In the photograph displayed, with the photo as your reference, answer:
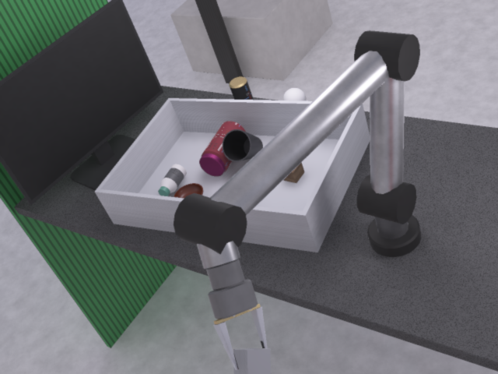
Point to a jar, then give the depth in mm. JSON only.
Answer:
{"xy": [215, 151], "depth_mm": 1794}

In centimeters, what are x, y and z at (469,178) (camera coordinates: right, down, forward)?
(51.0, -2.1, 156.2)

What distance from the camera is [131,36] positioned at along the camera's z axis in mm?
1976

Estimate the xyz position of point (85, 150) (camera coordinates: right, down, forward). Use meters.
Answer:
(-0.475, -0.105, 1.960)

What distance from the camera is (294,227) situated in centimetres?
149.8

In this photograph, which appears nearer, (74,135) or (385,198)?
(385,198)

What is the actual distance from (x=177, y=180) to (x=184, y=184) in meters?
0.031

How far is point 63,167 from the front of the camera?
1.919 meters

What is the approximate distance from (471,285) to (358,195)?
28.6cm

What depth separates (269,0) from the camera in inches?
132.47

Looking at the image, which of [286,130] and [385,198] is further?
[385,198]

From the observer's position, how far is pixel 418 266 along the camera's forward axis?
141.5 centimetres

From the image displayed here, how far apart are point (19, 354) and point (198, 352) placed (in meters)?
0.745

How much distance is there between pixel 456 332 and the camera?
1.275 m

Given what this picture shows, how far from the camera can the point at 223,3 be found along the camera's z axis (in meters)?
3.494

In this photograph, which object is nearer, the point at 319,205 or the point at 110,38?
the point at 319,205

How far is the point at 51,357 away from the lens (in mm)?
2519

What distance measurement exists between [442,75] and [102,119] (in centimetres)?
175.9

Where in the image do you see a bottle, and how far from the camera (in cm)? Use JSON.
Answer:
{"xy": [172, 180], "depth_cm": 181.9}
